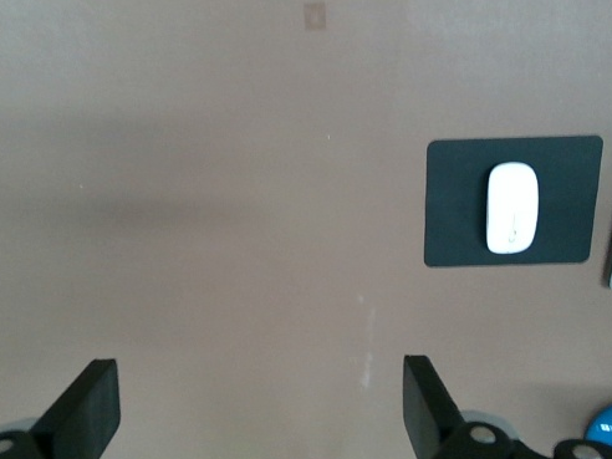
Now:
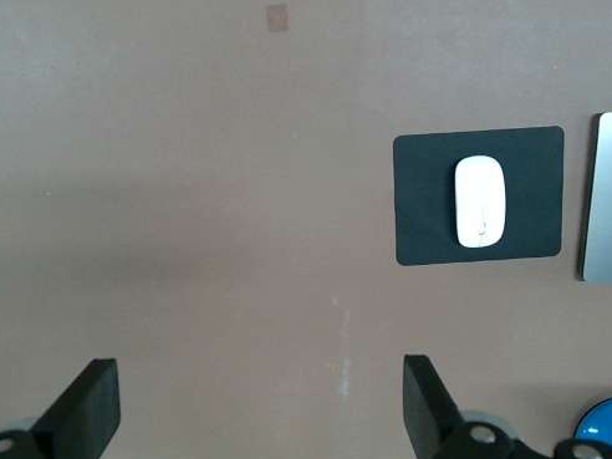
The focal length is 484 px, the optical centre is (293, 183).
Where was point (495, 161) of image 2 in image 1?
[530, 168]
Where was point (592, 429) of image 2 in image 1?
[605, 428]
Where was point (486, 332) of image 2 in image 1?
[508, 333]
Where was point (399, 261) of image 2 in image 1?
[427, 263]
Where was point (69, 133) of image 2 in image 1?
[101, 128]
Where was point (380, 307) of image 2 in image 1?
[404, 306]
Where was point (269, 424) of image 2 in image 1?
[291, 410]
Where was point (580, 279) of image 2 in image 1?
[606, 286]
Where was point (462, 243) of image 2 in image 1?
[491, 248]
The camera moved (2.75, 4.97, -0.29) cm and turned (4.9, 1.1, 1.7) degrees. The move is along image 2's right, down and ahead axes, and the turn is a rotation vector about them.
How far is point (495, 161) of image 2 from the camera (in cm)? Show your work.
Same point in image 1: (530, 168)
Lens distortion: small
Corrected for the turn = (530, 168) rotated by (-4.9, -1.1, -1.7) degrees = (519, 203)
Parallax in y = 203 - 161 = 42 px
Pixels from centre = 203 - 183 = 20 px
Depth = (focal length × move down - pixels from centre × move ahead) / parallax = (484 × 4.97 - 20 × (-0.29)) / 42 = (2405.48 - (-5.8)) / 42 = 2411.28 / 42 = 57.4 cm
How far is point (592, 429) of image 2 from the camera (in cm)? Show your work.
Same point in image 1: (605, 428)
Lens distortion: small
Corrected for the turn = (605, 428) rotated by (-4.9, -1.1, -1.7) degrees = (614, 469)
Parallax in y = 469 - 429 = 40 px
Pixels from centre = 469 - 183 = 286 px
Depth = (focal length × move down - pixels from centre × move ahead) / parallax = (484 × 4.97 - 286 × (-0.29)) / 40 = (2405.48 - (-82.94)) / 40 = 2488.42 / 40 = 62.2 cm
